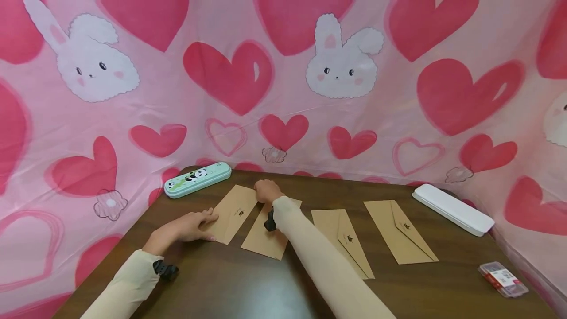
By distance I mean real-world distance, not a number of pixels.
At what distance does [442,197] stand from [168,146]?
89.8 cm

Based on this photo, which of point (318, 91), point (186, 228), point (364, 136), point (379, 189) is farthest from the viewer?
point (379, 189)

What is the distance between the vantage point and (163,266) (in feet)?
1.354

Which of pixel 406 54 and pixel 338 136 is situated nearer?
pixel 406 54

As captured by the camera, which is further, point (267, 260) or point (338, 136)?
point (338, 136)

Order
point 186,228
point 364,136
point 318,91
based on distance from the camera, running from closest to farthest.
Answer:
point 186,228 < point 318,91 < point 364,136

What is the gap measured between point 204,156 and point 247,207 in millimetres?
292

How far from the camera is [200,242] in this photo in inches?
21.14

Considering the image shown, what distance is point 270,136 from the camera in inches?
26.65

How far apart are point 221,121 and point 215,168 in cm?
18.9

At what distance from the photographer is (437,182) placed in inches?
27.99

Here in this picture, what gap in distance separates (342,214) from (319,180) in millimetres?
174

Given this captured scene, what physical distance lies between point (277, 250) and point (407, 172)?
0.515m

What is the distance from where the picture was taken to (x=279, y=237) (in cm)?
54.7

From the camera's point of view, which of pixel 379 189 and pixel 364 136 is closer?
pixel 364 136

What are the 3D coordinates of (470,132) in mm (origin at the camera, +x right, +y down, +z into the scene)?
(541, -84, 596)

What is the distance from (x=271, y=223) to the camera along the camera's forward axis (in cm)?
52.2

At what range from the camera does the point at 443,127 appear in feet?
1.942

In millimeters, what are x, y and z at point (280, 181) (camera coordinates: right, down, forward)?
(-15, 94, 744)

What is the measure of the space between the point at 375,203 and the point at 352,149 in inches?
8.22

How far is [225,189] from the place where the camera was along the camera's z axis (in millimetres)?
708

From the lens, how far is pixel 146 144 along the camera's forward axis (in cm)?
61.8

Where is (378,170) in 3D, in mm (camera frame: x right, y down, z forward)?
(327, 46, 713)
